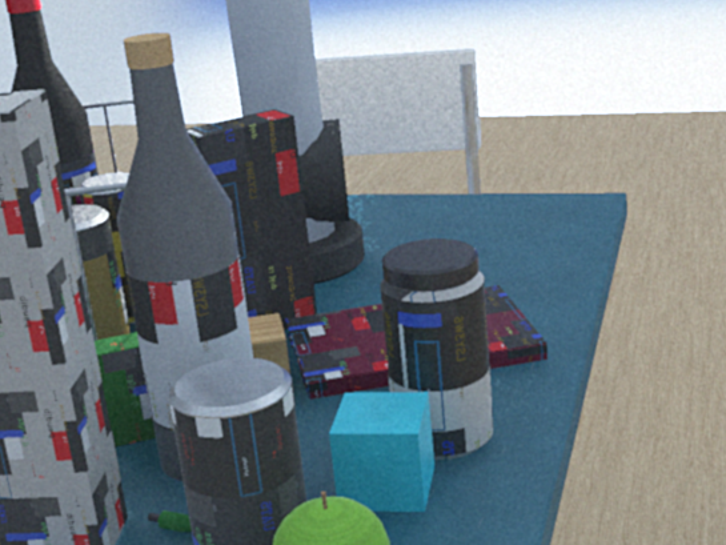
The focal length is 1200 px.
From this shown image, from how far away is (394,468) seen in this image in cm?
76.1

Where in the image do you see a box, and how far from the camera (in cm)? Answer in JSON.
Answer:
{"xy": [264, 208], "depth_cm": 102.1}

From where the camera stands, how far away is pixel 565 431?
0.850 m

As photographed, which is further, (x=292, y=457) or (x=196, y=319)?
(x=196, y=319)

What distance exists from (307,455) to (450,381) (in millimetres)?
125

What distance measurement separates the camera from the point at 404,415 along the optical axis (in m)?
0.774

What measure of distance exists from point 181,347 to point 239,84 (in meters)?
0.404

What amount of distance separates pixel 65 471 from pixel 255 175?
14.13 inches

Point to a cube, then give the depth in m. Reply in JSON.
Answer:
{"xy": [384, 451], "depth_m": 0.758}

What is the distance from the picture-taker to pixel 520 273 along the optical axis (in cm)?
113.7

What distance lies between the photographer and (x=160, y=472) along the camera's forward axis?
0.849 metres

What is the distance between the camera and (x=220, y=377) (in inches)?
28.65

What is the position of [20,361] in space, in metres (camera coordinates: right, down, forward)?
(-0.200, 0.052, 0.700)

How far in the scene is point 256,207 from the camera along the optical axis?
1.016 m

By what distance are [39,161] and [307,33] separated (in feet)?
1.551

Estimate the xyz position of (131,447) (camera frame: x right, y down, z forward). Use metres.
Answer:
(-0.172, 0.129, 0.888)

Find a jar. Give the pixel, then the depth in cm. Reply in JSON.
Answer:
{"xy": [440, 339], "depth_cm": 78.9}

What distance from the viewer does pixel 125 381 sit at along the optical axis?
2.870 feet

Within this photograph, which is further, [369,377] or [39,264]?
[369,377]

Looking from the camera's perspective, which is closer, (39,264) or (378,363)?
(39,264)

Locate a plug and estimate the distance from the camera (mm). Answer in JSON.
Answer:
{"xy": [172, 521], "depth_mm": 769}
